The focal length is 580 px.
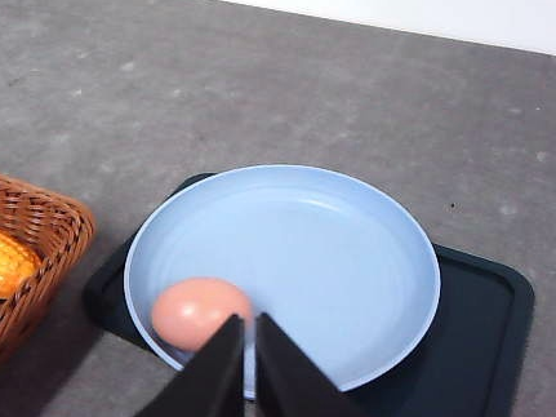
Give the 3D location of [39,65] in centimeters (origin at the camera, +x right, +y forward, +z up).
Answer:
(-26.8, 63.9, 16.1)

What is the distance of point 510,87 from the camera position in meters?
0.605

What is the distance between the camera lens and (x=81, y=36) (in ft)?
2.273

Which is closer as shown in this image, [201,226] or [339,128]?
[201,226]

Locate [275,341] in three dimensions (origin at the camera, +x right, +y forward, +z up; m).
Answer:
(-0.001, 0.109, -0.025)

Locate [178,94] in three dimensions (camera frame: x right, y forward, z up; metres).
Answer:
(-0.102, 0.594, 0.117)

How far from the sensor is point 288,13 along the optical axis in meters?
0.743

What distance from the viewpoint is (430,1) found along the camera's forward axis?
674mm

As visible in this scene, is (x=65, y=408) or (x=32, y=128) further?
(x=32, y=128)

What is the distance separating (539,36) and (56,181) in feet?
1.731

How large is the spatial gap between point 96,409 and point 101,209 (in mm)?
175

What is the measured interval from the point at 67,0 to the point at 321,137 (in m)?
0.458

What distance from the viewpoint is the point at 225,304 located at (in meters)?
0.337

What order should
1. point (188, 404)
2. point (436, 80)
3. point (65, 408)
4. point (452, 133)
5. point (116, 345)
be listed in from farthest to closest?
point (436, 80)
point (452, 133)
point (116, 345)
point (65, 408)
point (188, 404)

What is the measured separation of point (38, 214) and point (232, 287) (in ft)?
0.475

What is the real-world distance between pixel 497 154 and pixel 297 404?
480 millimetres

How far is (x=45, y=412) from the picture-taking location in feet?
1.092

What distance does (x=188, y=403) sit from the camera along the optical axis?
0.085 m

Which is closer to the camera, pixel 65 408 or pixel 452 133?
pixel 65 408

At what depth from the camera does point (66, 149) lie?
522 mm

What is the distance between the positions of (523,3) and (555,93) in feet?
0.373

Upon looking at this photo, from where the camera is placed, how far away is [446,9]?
0.671 metres

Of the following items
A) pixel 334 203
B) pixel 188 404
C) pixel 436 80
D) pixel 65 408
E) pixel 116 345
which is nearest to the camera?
pixel 188 404
